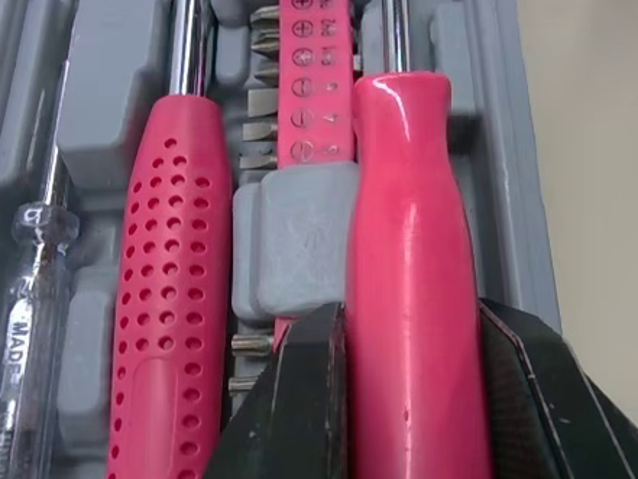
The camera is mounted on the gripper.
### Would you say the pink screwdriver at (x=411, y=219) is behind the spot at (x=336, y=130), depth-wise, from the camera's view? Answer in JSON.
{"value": false}

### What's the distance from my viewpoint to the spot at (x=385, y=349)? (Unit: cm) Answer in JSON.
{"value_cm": 7.7}

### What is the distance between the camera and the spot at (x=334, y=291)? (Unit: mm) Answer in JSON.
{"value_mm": 99}

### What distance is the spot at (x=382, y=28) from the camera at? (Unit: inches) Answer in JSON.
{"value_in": 5.0}

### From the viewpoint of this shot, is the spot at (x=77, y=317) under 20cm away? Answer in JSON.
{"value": true}

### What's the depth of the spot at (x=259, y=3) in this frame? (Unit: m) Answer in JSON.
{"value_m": 0.138}

